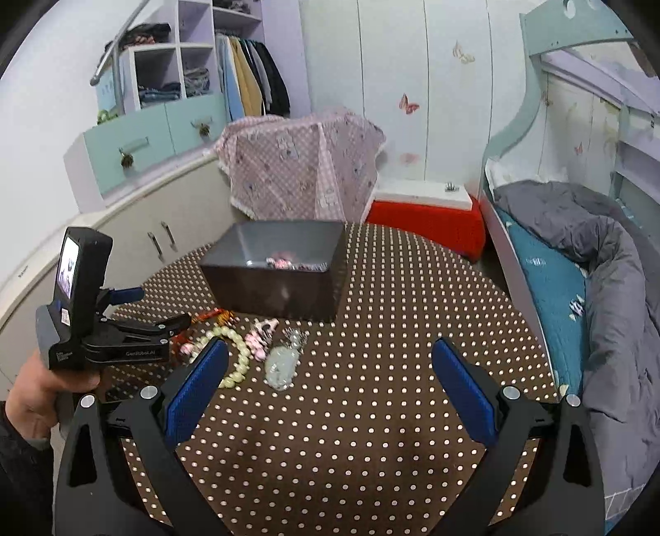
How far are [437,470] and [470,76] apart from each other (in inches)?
66.54

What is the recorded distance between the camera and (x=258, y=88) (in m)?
1.050

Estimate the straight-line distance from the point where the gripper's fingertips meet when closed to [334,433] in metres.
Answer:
0.094

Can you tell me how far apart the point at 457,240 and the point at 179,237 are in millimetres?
1368

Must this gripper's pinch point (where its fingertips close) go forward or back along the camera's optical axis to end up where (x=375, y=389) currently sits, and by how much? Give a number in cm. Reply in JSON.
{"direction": "forward", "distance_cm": 6.4}

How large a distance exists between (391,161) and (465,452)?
1618 millimetres

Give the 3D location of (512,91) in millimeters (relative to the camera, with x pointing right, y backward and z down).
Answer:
(1082, -915, -1045)

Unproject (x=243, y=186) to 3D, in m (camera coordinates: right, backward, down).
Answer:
(-0.386, -1.065, -0.375)

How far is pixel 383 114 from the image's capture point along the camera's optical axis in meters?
1.322

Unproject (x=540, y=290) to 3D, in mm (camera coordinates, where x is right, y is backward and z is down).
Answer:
(679, -606, 67)

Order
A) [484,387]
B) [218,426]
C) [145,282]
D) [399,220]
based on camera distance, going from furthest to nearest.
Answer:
[399,220], [145,282], [218,426], [484,387]

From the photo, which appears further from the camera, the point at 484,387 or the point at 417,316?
the point at 417,316

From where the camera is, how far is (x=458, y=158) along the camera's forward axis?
132.7 centimetres

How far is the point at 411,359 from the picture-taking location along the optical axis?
0.211 m

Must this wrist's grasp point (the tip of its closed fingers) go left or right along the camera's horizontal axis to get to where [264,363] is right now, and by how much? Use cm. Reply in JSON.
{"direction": "left", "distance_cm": 6.1}

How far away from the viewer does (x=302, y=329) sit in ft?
0.829

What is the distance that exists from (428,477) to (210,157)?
3.773 ft

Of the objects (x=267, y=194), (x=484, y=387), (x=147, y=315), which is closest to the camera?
(x=484, y=387)

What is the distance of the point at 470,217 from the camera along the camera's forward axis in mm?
1195

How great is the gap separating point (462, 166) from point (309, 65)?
3.790 ft

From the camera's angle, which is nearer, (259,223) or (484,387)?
(484,387)

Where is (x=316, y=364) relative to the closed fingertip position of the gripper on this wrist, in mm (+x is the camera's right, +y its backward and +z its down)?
(-12, -88, 49)

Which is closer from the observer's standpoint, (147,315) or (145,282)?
(147,315)

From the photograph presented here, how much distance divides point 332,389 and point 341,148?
0.993 metres

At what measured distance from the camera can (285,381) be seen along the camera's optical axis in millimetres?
199

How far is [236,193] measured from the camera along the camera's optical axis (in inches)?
41.78

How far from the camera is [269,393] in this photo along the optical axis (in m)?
0.196
